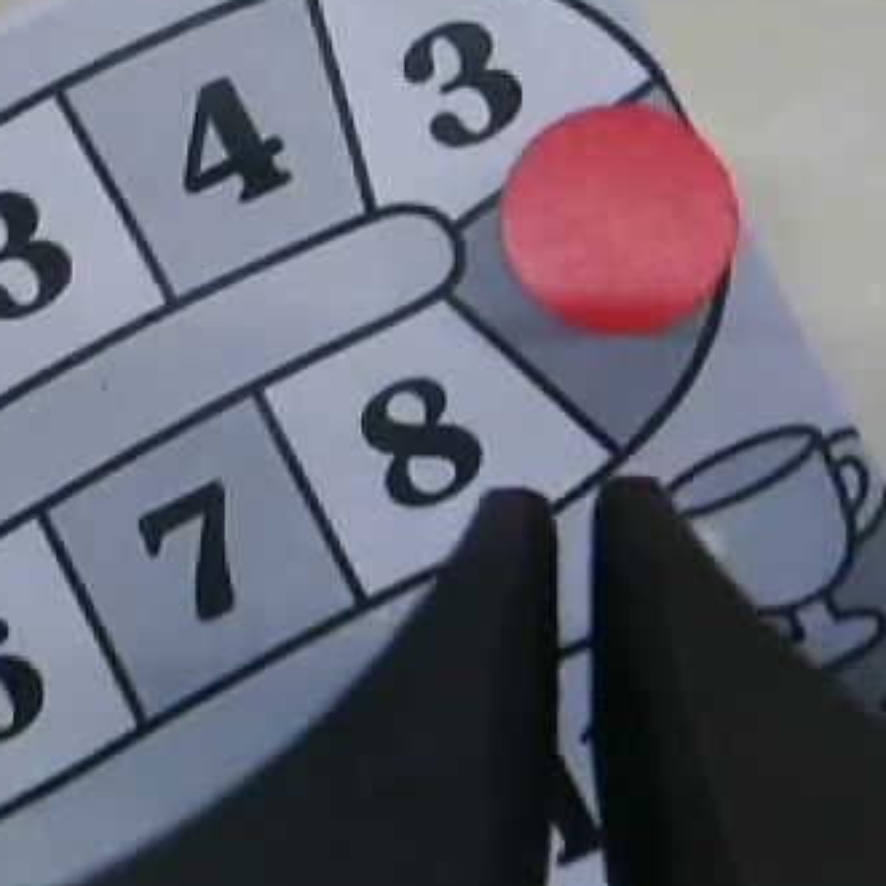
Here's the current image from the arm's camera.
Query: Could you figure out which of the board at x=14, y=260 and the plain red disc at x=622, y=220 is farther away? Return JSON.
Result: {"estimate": "board"}
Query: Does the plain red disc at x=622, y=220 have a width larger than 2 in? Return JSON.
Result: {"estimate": false}
